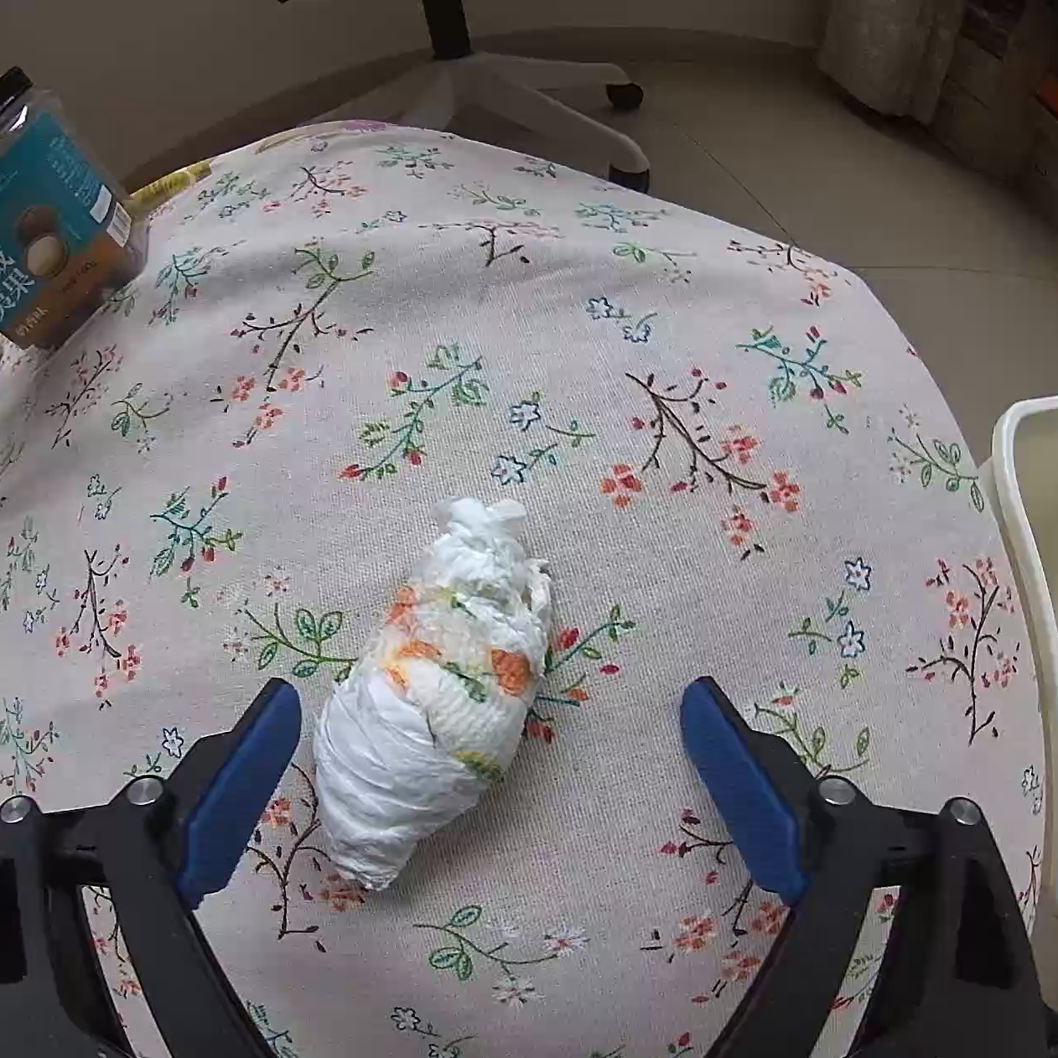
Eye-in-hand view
Question: Is the breadth of the crumpled tissue wad smaller than 0.02 meters?
Answer: No

Question: What's the depth to the crumpled tissue wad, in meters?
Answer: Roughly 0.093 meters

